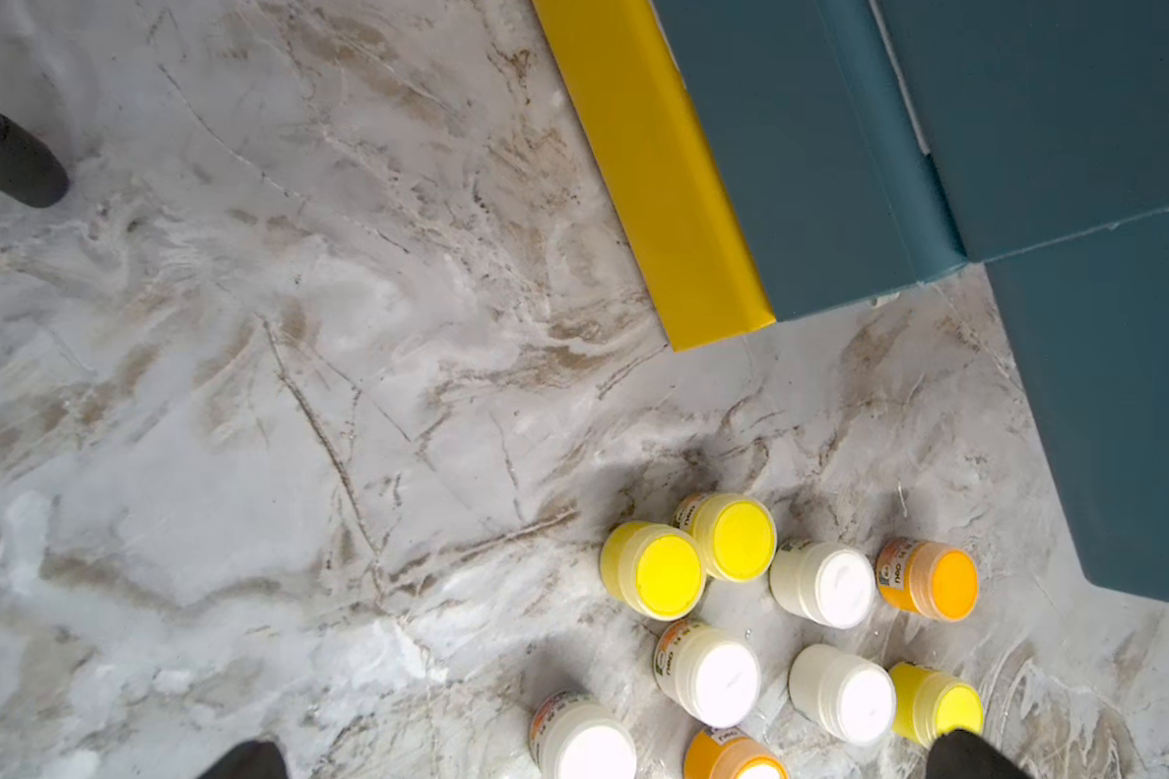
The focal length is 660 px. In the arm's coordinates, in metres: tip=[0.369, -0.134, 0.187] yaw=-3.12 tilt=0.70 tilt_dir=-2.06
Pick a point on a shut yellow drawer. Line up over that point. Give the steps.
Shut yellow drawer: pixel (624, 85)
Going straight down, the gripper lands at: (433, 591)
Offset right in the image ≈ 0.056 m
Offset up in the image ≈ 0.175 m
Image right, in the arm's axes = (cos(yaw), sin(yaw)) = (cos(-3.12), sin(-3.12)) = (-1.000, -0.022)
Image up, in the arm's axes = (-sin(yaw), cos(yaw)) = (0.022, -1.000)
Move = offset right · image right + offset up · image up = 0.056 · (-1.000, -0.022) + 0.175 · (0.022, -1.000) = (-0.052, -0.176) m
Goal = tip + move = (0.369, -0.134) + (-0.052, -0.176) = (0.317, -0.310) m
Length of the move = √((-0.052)² + (-0.176)²) = 0.184 m
Lined up to begin with (within 0.02 m)? 0.184 ≥ 0.02, so no
